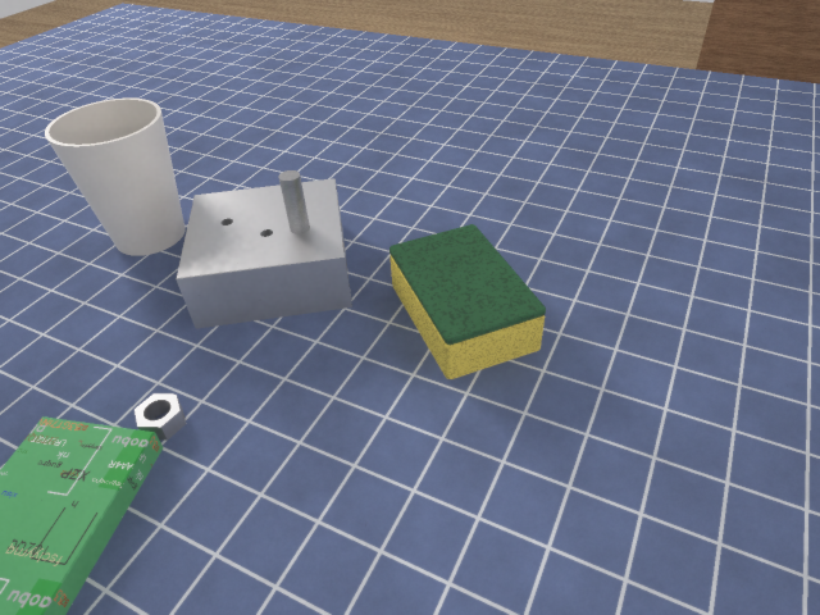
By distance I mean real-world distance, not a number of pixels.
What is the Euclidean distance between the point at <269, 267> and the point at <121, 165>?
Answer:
~15.0 cm
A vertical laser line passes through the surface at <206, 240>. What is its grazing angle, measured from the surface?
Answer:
~90°
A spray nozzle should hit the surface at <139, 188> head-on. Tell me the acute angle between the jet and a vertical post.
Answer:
~83°
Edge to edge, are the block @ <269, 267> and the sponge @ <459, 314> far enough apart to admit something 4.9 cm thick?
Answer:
no
